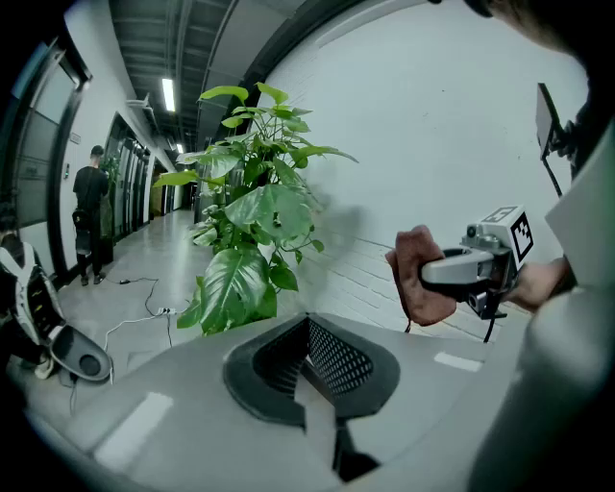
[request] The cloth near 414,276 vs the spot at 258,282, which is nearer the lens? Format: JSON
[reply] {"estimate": "cloth near 414,276"}
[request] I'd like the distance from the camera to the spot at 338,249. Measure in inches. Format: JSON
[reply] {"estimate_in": 26.0}
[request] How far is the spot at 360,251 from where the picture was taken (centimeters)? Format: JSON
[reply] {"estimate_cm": 58.2}
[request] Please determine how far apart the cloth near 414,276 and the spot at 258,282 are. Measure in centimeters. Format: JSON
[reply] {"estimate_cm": 35.6}
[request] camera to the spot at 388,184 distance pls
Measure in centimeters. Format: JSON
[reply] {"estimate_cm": 48.9}
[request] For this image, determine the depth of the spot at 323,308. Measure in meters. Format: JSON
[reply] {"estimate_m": 0.728}
